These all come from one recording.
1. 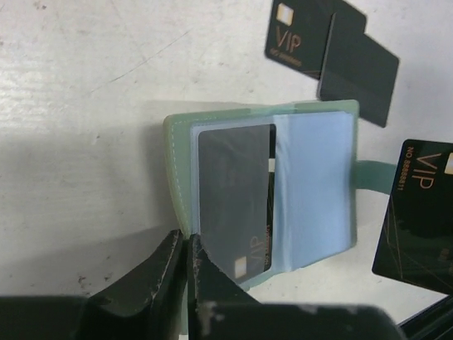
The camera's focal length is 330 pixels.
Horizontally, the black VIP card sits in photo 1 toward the right.
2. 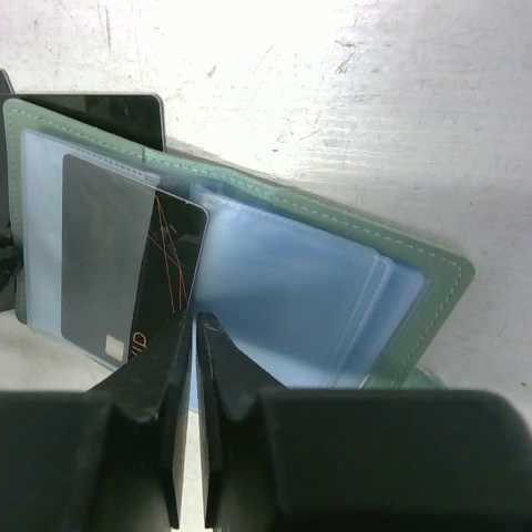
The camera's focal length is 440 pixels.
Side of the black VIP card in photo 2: left.
